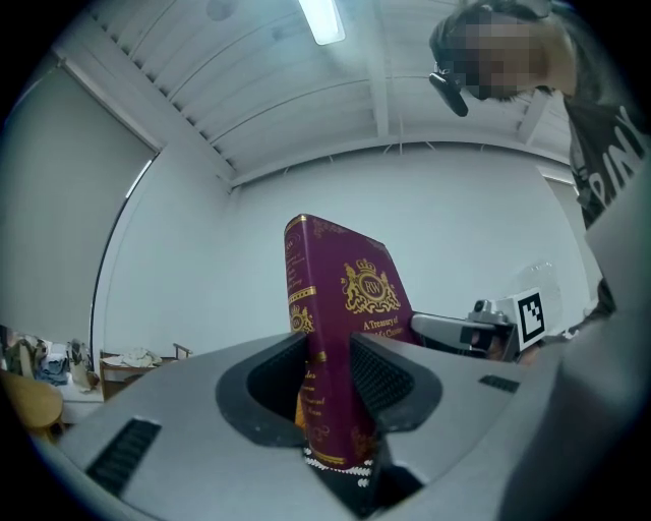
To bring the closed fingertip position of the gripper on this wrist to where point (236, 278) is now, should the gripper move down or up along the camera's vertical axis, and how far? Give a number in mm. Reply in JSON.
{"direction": "down", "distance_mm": 125}

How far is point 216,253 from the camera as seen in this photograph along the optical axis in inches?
60.01

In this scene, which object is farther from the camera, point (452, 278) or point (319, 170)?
point (319, 170)

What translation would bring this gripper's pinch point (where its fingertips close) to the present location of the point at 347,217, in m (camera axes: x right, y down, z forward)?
(0.161, -0.406, 1.123)

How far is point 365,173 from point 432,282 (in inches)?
44.15

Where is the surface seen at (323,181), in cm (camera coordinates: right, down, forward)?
(-2.9, -78.6, 143.9)

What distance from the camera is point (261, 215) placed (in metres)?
1.54

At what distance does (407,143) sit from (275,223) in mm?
1650

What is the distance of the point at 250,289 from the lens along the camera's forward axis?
4.177 ft

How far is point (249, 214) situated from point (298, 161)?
0.80m

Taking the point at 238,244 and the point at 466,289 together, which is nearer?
the point at 466,289

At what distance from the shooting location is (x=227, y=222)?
162.4 centimetres

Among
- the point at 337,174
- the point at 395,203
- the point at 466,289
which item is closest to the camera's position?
the point at 466,289

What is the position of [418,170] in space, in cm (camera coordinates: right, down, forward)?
(85.4, -83.6, 118.8)

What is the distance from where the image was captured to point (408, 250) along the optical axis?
101.2cm

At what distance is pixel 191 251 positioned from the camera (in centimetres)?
125.0

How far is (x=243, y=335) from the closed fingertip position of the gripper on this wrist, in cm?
140.2

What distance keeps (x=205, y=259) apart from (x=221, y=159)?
49.25 inches

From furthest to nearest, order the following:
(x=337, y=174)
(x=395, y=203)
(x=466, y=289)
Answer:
(x=337, y=174) > (x=395, y=203) > (x=466, y=289)

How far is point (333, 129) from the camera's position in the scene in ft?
4.25

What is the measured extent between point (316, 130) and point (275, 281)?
1.55 metres

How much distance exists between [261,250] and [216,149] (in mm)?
1436

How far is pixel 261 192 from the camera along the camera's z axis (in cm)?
167.6

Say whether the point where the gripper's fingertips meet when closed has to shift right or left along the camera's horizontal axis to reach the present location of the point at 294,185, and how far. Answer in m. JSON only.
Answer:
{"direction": "left", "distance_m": 0.358}

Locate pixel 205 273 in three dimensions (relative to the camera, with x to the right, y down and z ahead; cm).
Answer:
(-130.0, 14.3, 140.0)

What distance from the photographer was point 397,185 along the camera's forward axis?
119.9cm

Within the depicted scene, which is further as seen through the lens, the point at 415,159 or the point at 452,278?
the point at 415,159
